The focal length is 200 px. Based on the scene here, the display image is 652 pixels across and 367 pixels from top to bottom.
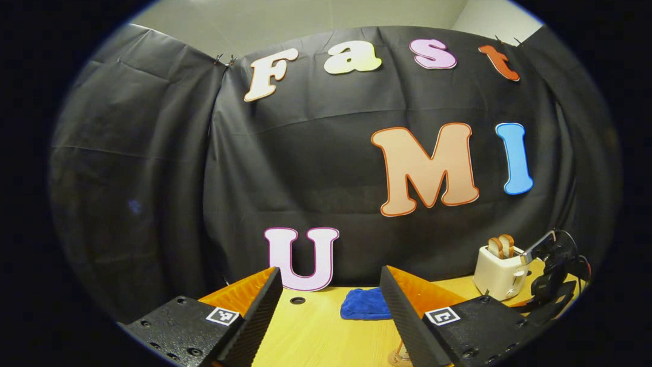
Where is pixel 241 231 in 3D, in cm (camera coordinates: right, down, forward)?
(-34.7, 22.1, 71.9)

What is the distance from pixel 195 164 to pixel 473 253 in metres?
1.141

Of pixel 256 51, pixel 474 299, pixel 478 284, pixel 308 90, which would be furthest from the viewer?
pixel 256 51

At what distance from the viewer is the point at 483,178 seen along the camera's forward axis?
503 mm

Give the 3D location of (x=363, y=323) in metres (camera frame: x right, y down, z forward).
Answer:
(0.097, 0.438, 0.394)

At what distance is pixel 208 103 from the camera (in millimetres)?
736

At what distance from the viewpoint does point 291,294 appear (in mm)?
599

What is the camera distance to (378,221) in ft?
1.979

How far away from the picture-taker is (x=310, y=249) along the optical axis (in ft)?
2.203

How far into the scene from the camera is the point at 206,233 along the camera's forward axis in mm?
696

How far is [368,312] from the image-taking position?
1.372ft

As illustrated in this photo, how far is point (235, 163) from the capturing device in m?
0.729

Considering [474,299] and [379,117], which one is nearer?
[474,299]

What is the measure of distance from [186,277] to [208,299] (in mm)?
740

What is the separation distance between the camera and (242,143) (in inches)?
28.72

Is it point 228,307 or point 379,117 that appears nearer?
point 228,307

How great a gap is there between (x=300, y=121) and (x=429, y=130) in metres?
0.451

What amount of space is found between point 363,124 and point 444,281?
0.711m

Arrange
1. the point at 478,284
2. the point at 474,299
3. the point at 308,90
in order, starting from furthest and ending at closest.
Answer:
the point at 308,90 > the point at 478,284 > the point at 474,299

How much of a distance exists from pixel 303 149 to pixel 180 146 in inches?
19.89

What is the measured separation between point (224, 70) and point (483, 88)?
130.3 centimetres

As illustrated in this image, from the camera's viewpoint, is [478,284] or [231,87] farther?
[231,87]

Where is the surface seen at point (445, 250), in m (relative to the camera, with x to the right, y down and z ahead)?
(0.408, 0.265, 0.539)
